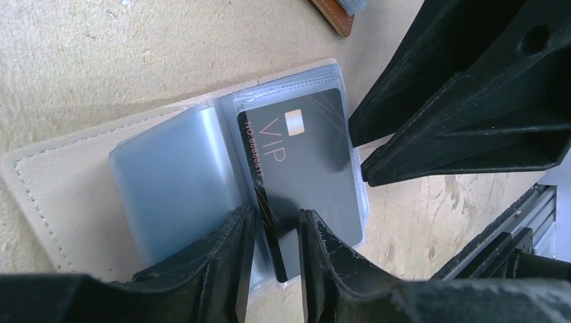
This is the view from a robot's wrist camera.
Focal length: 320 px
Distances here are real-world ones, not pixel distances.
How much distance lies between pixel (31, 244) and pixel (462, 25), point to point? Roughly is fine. 18 centimetres
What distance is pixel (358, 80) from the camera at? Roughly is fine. 21 centimetres
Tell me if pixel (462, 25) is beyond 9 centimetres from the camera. Yes
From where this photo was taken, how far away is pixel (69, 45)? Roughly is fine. 11 centimetres
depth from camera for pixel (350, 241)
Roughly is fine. 17 centimetres
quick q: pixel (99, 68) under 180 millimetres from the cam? Yes
